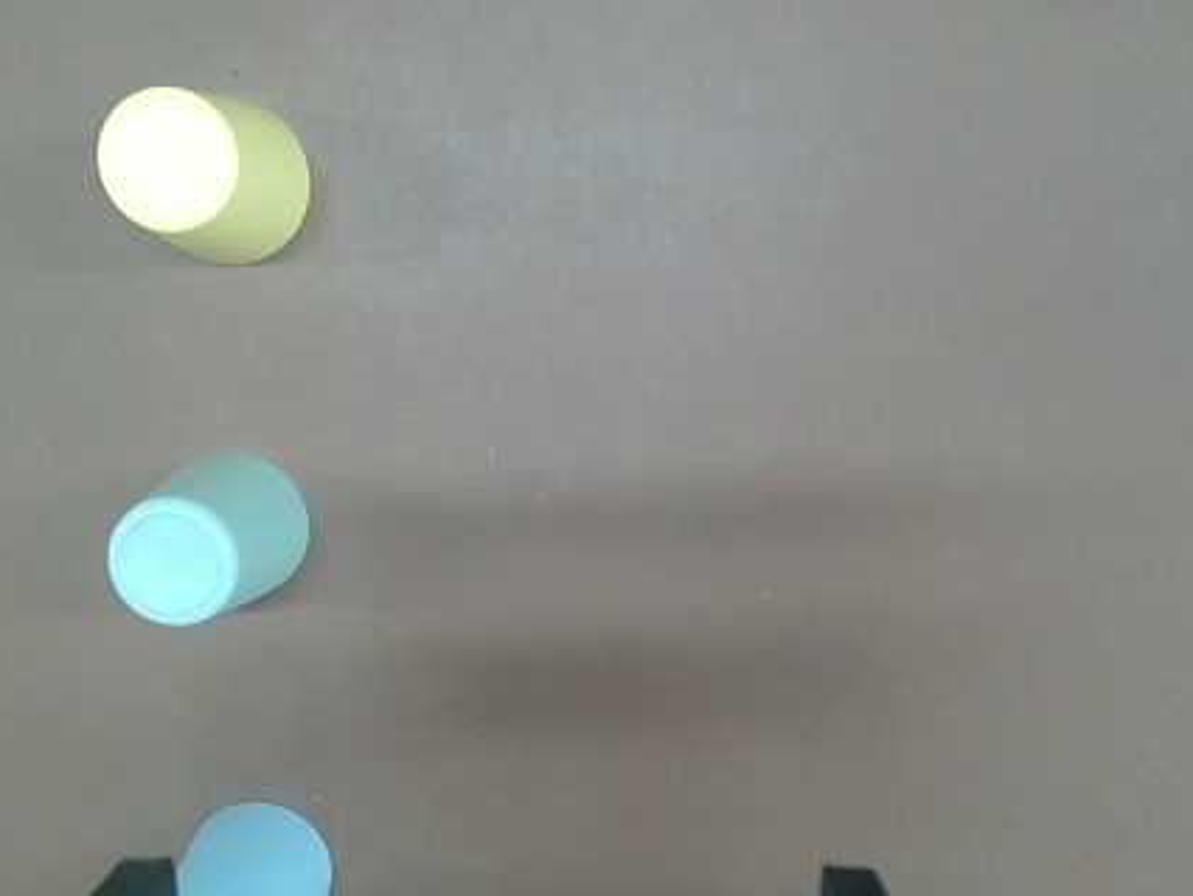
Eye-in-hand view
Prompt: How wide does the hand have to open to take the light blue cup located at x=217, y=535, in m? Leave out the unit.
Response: 0.066

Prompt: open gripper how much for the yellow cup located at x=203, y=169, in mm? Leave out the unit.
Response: 63

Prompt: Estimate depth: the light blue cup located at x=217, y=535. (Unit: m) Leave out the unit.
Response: 0.455

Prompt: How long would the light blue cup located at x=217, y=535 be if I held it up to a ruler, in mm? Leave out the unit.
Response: 98

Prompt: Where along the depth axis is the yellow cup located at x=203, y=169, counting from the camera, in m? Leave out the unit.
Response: 0.429

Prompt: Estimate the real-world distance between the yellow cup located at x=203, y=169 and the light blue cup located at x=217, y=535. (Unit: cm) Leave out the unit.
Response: 14.8

